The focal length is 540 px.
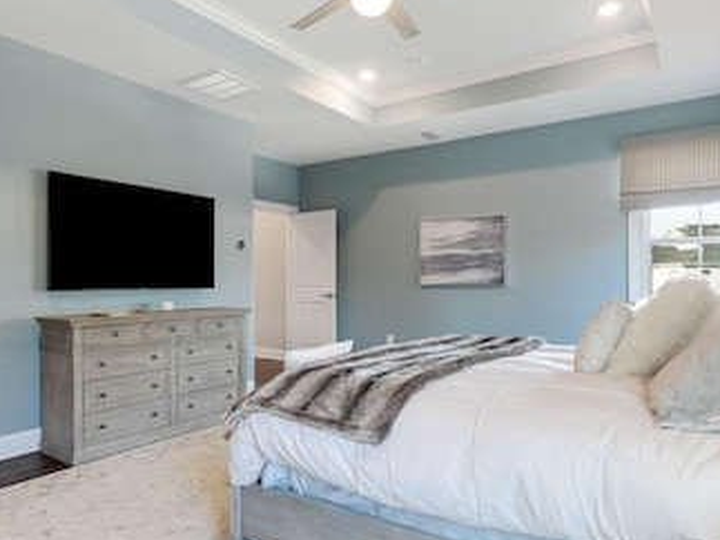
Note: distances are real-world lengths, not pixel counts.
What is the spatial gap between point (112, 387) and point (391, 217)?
3464 mm

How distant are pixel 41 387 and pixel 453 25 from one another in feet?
11.8

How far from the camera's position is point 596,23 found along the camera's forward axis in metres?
3.62

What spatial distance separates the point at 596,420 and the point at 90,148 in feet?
11.8

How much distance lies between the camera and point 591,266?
4776mm

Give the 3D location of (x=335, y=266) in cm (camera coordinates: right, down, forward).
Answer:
(-29, -3, 625)

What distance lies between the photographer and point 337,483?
173 centimetres

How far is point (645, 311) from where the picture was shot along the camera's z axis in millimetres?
2172

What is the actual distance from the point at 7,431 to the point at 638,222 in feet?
16.3

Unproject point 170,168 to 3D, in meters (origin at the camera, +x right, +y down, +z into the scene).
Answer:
(-1.51, -0.80, 4.26)

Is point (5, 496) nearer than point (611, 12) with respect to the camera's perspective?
Yes

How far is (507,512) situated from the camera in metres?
1.42

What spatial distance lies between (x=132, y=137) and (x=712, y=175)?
4.42m

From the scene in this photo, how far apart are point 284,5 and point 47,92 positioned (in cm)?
164

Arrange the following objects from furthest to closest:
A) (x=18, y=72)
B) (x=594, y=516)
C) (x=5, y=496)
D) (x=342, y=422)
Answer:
(x=18, y=72)
(x=5, y=496)
(x=342, y=422)
(x=594, y=516)

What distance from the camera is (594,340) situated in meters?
2.19

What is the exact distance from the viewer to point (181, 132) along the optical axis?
4331 mm

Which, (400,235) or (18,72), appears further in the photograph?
(400,235)

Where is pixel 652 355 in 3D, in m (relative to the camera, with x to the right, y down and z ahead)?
(1.09, 0.32, 2.03)

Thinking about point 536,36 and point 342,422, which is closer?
point 342,422

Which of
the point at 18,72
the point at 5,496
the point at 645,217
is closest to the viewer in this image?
the point at 5,496

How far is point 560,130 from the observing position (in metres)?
4.93

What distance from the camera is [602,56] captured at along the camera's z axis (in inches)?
155
